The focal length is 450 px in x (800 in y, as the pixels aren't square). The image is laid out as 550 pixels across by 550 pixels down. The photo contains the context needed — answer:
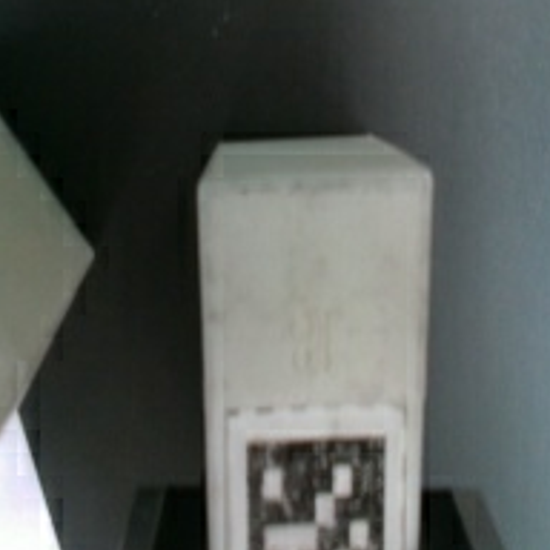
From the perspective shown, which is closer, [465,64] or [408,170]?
[408,170]

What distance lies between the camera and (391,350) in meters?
0.06

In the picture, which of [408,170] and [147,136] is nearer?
[408,170]

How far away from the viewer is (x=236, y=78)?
8.7 centimetres

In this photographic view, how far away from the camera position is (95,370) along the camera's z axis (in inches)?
3.75

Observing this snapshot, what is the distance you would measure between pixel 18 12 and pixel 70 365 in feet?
0.13

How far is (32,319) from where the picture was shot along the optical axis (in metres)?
0.07

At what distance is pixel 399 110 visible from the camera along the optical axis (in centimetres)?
9.1

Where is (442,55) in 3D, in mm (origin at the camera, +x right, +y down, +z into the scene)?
(33, -24, 89)

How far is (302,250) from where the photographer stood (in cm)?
5.9

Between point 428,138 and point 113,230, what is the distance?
0.212ft

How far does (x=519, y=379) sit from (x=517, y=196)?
0.081 ft

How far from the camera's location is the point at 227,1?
8.4cm

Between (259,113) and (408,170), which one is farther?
(259,113)

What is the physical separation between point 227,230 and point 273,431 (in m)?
0.02

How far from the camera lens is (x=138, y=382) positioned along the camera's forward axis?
9.7 centimetres

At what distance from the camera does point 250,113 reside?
0.09 metres

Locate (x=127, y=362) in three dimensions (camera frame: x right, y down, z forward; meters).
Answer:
(-0.031, 0.010, 0.096)

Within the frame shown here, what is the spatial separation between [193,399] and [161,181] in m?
0.03

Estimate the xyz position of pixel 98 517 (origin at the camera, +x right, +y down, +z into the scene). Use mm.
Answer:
(-39, 30, 102)
